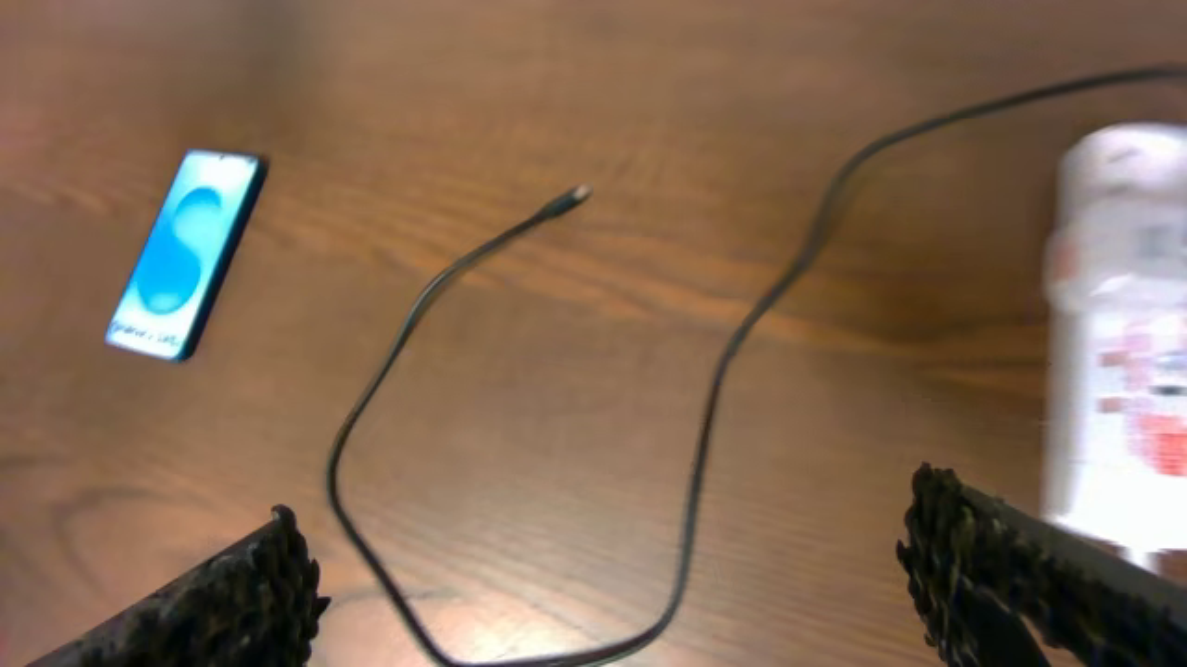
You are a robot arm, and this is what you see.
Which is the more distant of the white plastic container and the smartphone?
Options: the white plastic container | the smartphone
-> the smartphone
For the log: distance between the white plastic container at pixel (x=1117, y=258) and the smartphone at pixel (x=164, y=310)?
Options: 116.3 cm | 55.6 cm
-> 55.6 cm
